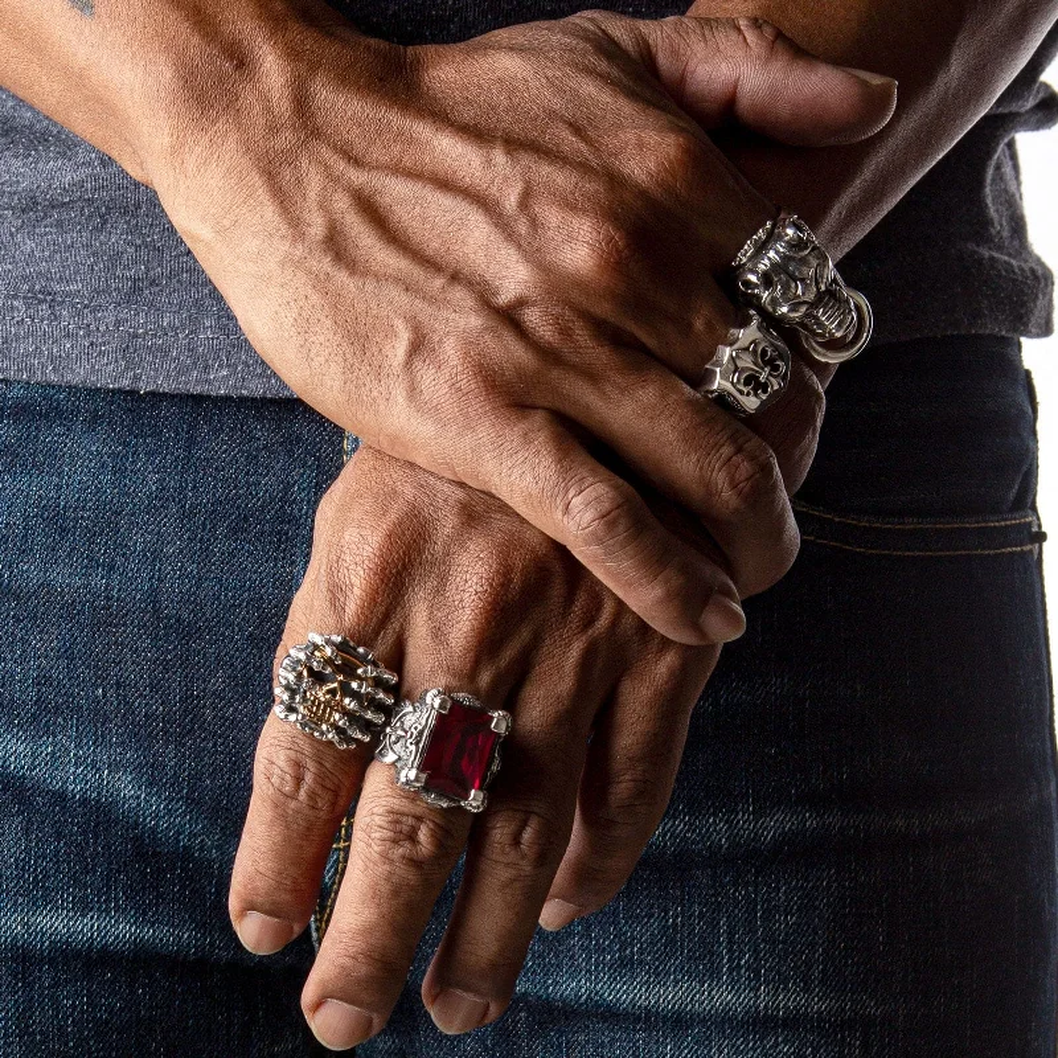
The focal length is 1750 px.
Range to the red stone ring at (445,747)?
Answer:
35.8 cm.
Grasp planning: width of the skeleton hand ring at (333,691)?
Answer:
2.5 cm.
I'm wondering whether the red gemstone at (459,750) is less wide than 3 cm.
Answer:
Yep.
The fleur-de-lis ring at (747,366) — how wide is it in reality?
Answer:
1.9 cm.
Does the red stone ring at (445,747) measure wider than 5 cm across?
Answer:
Nope.
